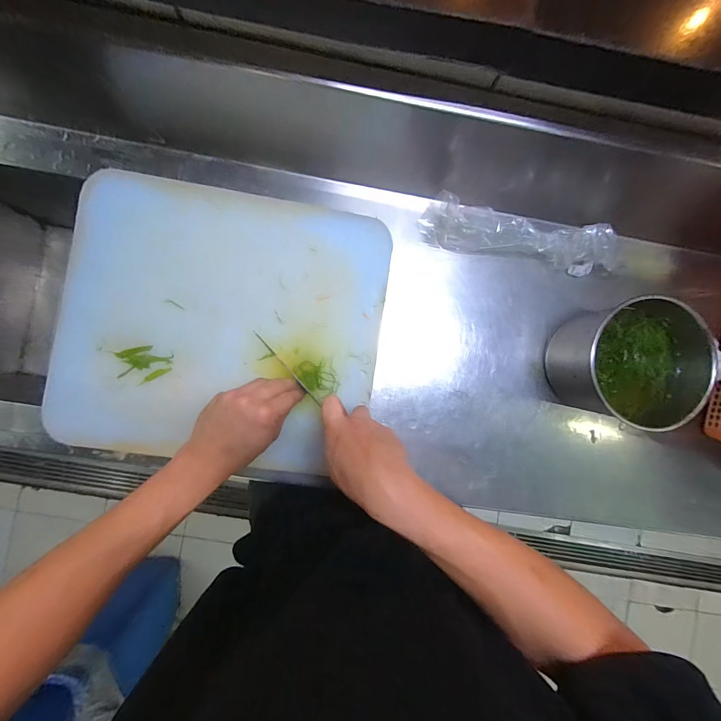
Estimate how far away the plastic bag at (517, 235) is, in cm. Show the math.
Opposite edges: (418, 218), (616, 257)
True span ≈ 26.9 cm
Span in the image = √((616 - 418)² + (257 - 218)²) = 202 px
Focal length ≈ 340 px
Distance = focal length · true span / span in the image = 340 · 26.9 / 202 = 45.3 cm
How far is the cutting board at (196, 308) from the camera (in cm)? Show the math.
Opposite edges: (60, 299), (377, 354)
True span ≈ 40.8 cm
Span in the image = √((377 - 60)² + (354 - 299)²) = 322 px
Distance = focal length · true span / span in the image = 340 · 40.8 / 322 = 43.1 cm
